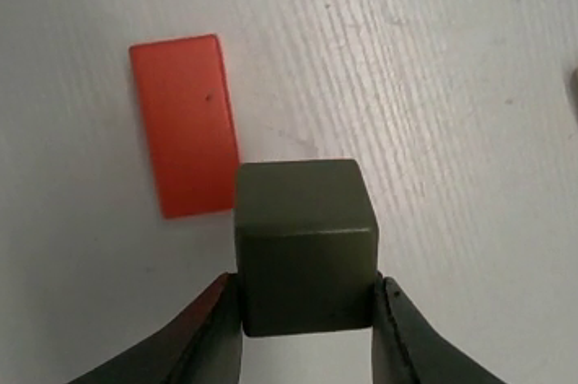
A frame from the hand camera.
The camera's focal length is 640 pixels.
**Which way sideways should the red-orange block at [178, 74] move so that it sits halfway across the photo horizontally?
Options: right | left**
right

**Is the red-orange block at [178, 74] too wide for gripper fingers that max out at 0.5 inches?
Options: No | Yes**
Yes

